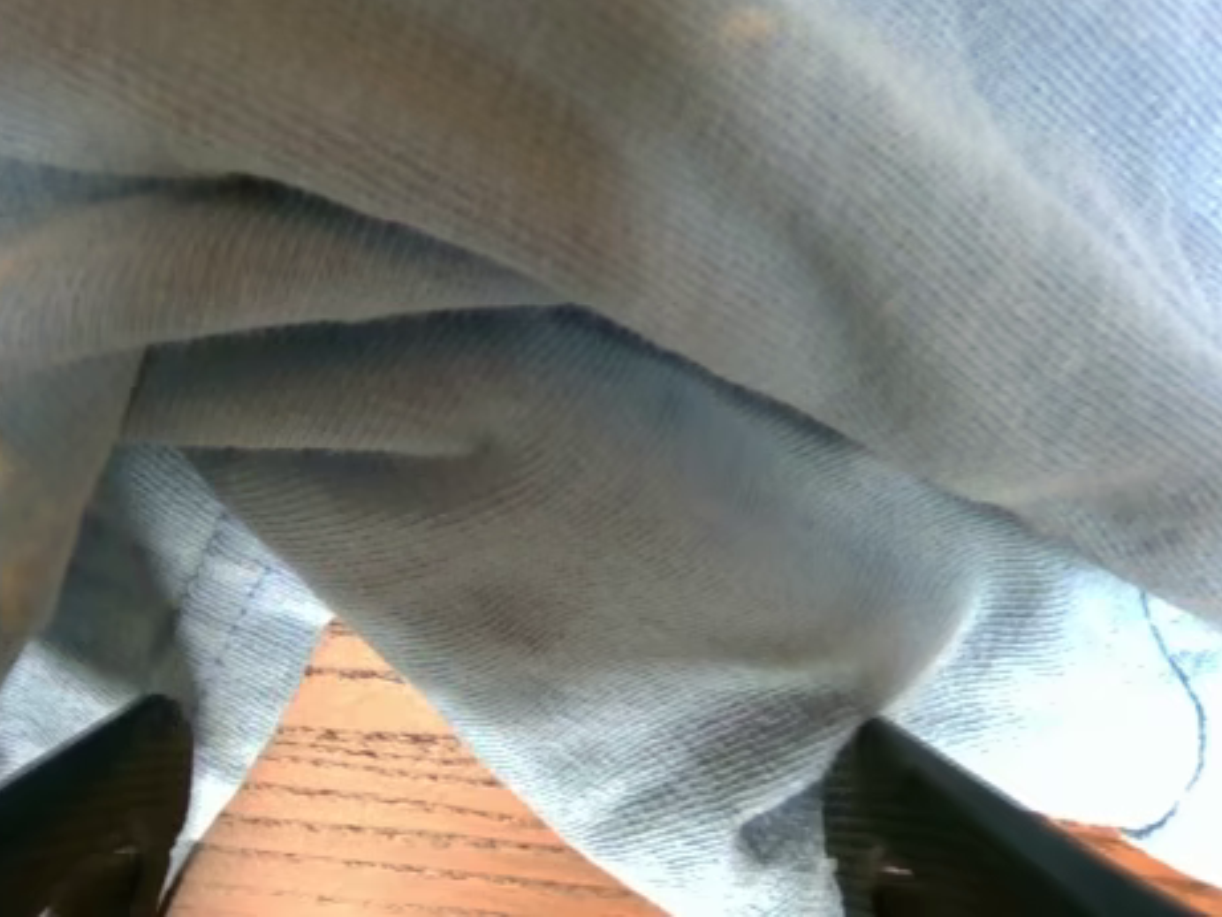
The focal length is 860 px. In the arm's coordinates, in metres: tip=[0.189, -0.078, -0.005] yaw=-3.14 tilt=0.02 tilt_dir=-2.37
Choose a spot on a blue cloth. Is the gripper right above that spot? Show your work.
Blue cloth: at (565, 494)
Where the gripper would land: (506, 747)
Offset right in the image ≈ 0.005 m
Offset up in the image ≈ 0.033 m
Image right, in the arm's axes = (cos(yaw), sin(yaw)) = (cos(-3.14), sin(-3.14)) = (-1.000, -0.002)
Image up, in the arm's axes = (-sin(yaw), cos(yaw)) = (0.002, -1.000)
Move = offset right · image right + offset up · image up = 0.005 · (-1.000, -0.002) + 0.033 · (0.002, -1.000) = (-0.005, -0.033) m
Target = tip + move = (0.189, -0.078) + (-0.005, -0.033) = (0.184, -0.111) m
Length of the move = √((-0.005)² + (-0.033)²) = 0.033 m
Lined up (within 0.02 m)? 0.033 ≥ 0.02, so no
